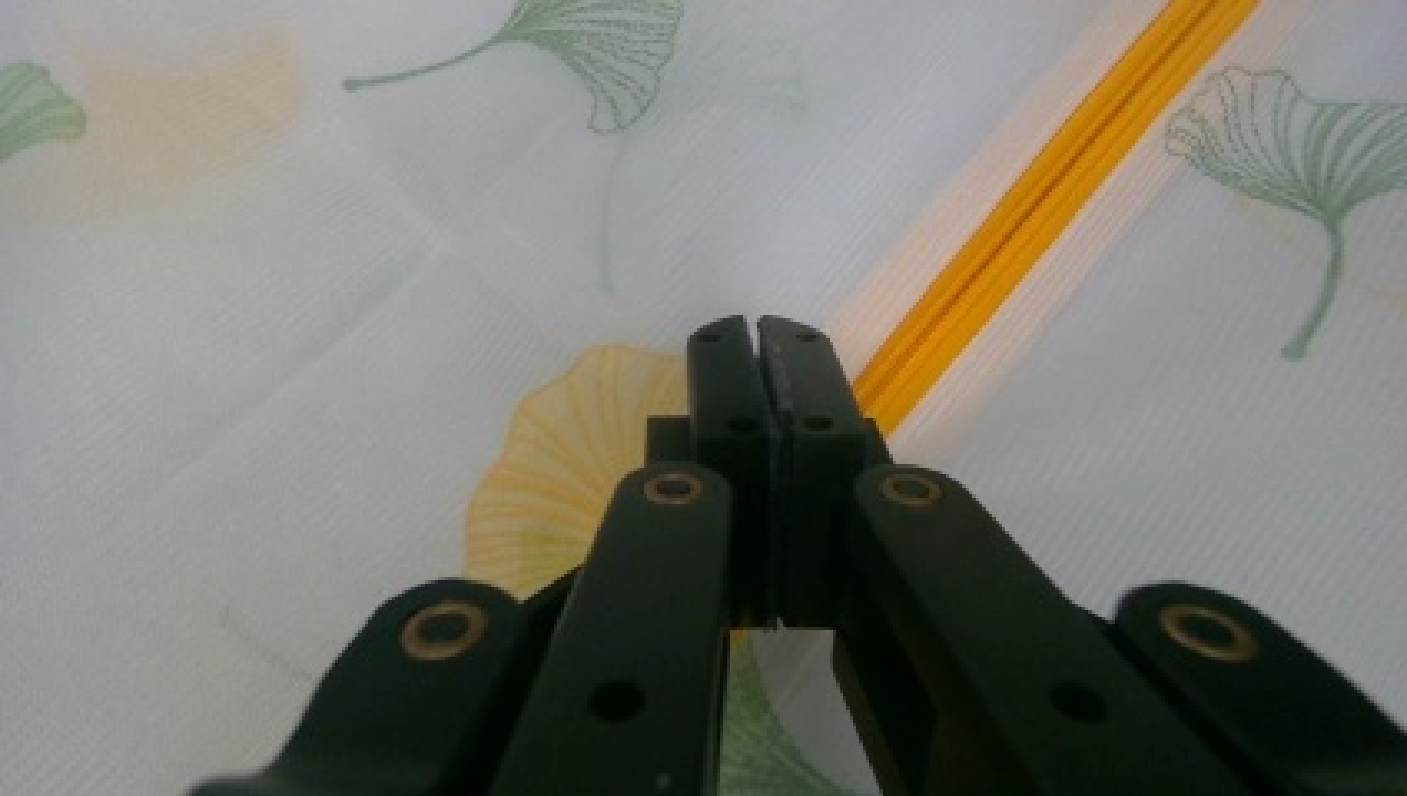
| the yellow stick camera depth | 129 millimetres |
